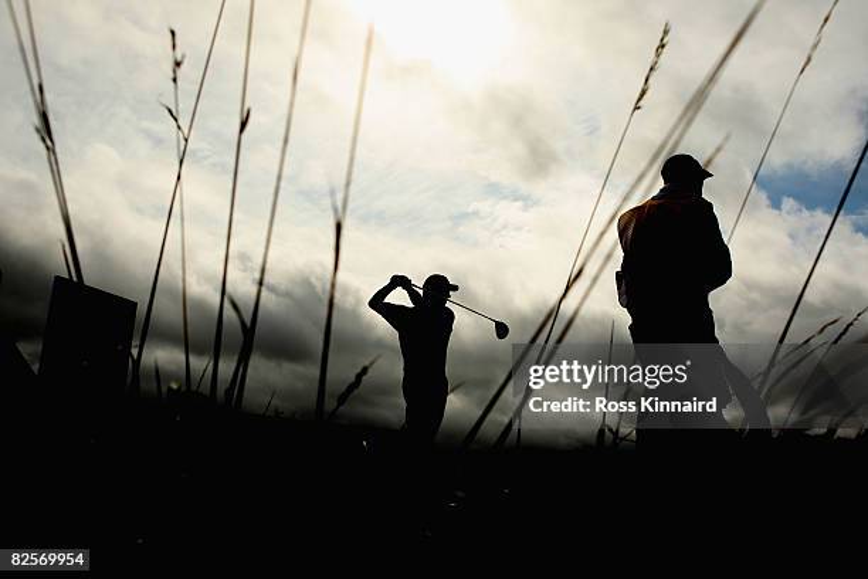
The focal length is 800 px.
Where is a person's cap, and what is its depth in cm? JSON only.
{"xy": [682, 169], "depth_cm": 429.1}
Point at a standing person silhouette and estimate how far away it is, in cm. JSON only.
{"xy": [681, 288], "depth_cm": 410.1}
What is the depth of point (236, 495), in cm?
212.9
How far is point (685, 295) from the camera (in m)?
4.089
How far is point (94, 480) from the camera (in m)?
2.155
